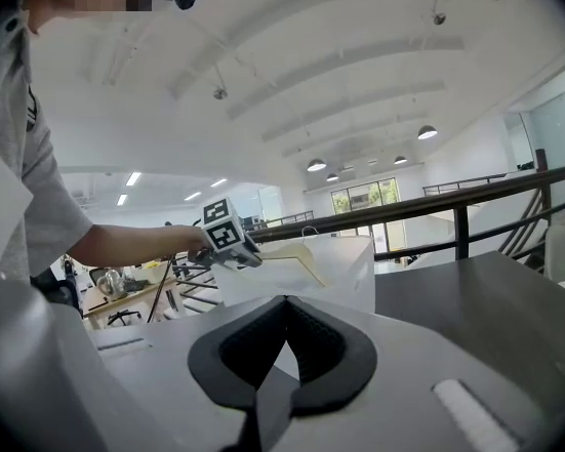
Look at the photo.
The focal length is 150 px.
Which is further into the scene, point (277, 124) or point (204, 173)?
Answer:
point (277, 124)
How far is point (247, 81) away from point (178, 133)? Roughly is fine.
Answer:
approximately 5 ft
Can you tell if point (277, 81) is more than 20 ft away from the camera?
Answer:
no
